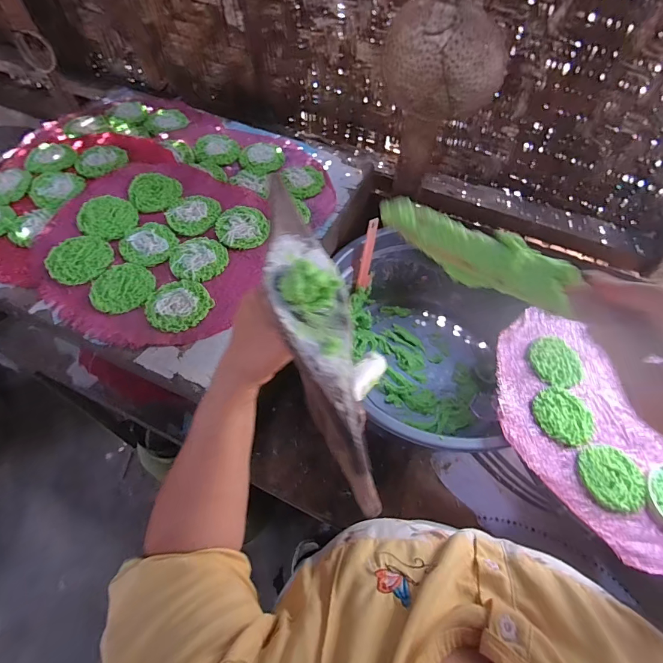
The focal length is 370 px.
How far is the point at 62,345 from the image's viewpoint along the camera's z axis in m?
0.70

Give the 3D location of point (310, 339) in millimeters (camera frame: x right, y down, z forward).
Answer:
(-15, 6, 259)

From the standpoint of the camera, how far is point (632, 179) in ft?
2.34

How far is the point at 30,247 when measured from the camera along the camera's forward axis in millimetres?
537

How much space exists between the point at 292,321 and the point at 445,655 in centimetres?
22.4

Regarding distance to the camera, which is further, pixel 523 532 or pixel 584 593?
pixel 523 532

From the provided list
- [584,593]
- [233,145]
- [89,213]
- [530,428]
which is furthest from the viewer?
[233,145]

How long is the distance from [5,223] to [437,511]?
0.79 meters

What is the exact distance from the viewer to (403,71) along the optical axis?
1.842 feet

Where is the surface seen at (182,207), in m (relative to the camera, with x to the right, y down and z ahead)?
(-0.229, -0.192, 0.577)

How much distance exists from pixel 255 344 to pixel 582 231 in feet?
2.48

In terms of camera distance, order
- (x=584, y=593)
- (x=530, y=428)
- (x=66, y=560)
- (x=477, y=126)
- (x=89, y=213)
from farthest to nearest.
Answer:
(x=66, y=560) → (x=477, y=126) → (x=89, y=213) → (x=530, y=428) → (x=584, y=593)

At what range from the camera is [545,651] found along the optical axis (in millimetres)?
227

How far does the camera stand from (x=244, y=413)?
32.0 centimetres

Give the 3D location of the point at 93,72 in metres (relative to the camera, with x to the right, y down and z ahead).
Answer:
(-0.669, -0.726, 1.052)

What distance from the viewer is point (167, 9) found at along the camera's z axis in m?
0.82

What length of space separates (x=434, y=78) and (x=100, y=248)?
0.54m

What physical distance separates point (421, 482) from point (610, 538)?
0.26 meters

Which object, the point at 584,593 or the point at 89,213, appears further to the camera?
the point at 89,213

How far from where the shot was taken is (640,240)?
2.479 feet

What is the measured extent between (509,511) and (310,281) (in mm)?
552

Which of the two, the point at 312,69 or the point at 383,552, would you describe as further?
the point at 312,69

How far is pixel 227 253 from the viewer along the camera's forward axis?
55.0 centimetres
